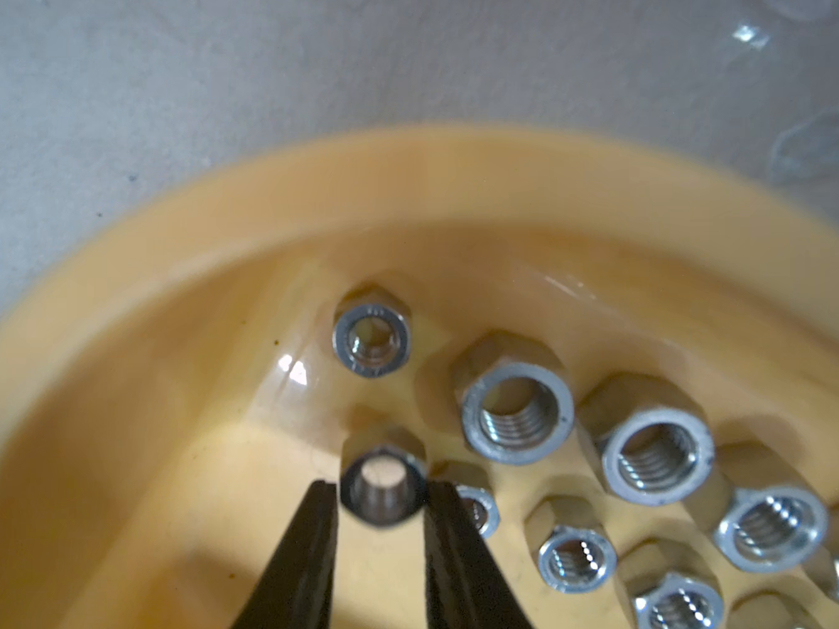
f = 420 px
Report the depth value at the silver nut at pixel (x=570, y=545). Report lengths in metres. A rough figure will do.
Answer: 0.11 m
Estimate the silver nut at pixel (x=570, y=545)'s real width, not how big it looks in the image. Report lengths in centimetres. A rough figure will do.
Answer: 2 cm
